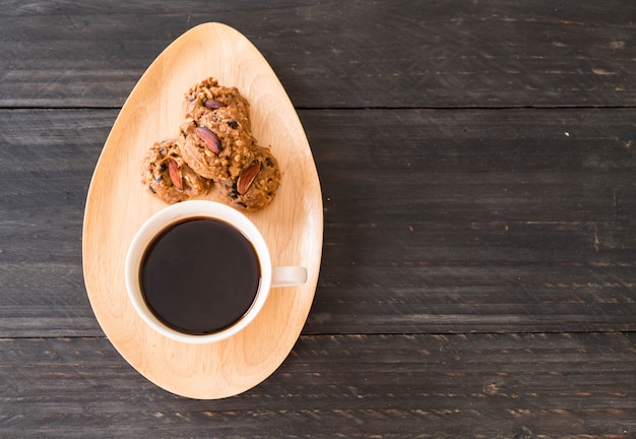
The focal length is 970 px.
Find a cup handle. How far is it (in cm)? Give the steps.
Location: (288, 275)
Opposite edges: (271, 277), (306, 274)
Apparent span = √((306 − 271)² + (277 − 274)²) = 35 px
Actual span ≈ 2.4 cm
Distance = focal length × actual span ÷ apparent span = 970 × 2.4 ÷ 35 = 66.5 cm
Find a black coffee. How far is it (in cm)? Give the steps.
Location: (200, 275)
Opposite edges: (143, 295), (257, 257)
Apparent span = √((257 − 143)² + (295 − 257)²) = 120 px
Actual span ≈ 8.7 cm
Distance = focal length × actual span ÷ apparent span = 970 × 8.7 ÷ 120 = 70.3 cm
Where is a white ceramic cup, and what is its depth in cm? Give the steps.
Location: (229, 218)
Opposite edges: (127, 255), (306, 275)
Apparent span = √((306 − 127)² + (275 − 255)²) = 180 px
Actual span ≈ 12.7 cm
Distance = focal length × actual span ÷ apparent span = 970 × 12.7 ÷ 180 = 68.4 cm
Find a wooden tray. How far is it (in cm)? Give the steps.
Location: (137, 206)
Opposite edges: (201, 398), (207, 23)
Apparent span = √((207 − 201)² + (398 − 23)²) = 375 px
Actual span ≈ 28.7 cm
Distance = focal length × actual span ÷ apparent span = 970 × 28.7 ÷ 375 = 74.2 cm
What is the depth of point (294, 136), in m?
0.751
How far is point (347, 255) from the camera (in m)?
0.790
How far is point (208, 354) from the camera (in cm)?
73.9
